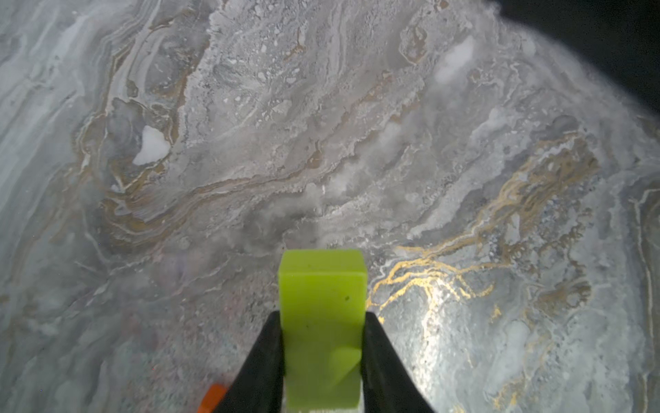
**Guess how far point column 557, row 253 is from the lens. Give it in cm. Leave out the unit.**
12.2

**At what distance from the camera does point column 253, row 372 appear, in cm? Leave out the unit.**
6.4

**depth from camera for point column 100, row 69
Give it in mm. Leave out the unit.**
126

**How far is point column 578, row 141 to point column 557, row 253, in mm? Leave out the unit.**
58

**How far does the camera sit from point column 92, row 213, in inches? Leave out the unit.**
4.8

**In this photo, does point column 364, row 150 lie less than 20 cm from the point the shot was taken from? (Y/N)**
Y

